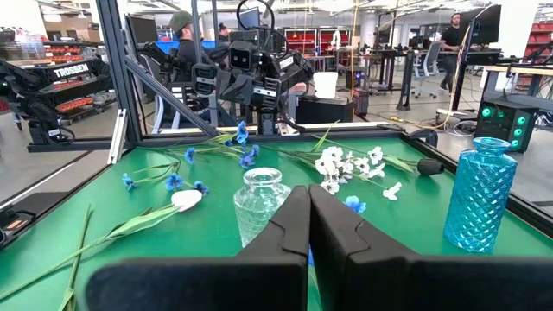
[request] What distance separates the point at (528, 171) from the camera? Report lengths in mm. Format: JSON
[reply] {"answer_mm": 2605}
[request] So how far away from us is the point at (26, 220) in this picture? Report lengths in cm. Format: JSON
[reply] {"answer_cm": 41.7}
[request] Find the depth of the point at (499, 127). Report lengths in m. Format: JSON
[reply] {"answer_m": 3.123}
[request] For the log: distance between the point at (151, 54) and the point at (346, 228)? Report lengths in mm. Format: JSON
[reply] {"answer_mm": 2220}
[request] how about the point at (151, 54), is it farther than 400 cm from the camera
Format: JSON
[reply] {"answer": false}
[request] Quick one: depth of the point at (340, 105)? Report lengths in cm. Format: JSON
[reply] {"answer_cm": 265.4}
